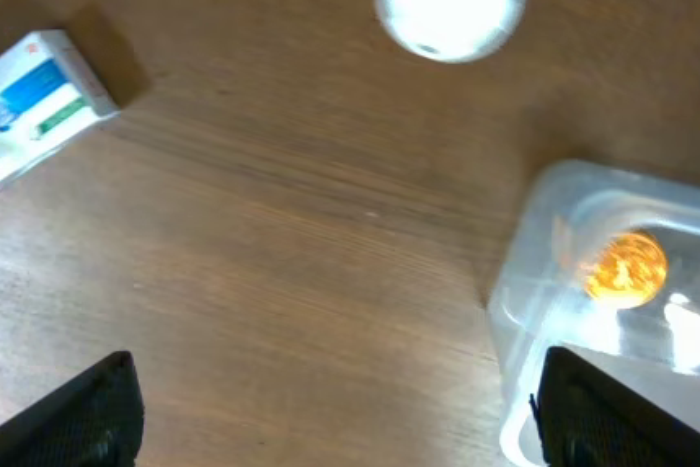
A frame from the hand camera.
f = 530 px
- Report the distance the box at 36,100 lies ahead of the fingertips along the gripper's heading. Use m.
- 0.189 meters.
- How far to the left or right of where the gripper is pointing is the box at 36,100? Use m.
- Left by 0.156 meters.
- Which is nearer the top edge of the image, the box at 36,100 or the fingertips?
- The box at 36,100.
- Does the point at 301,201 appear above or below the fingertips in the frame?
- Above.
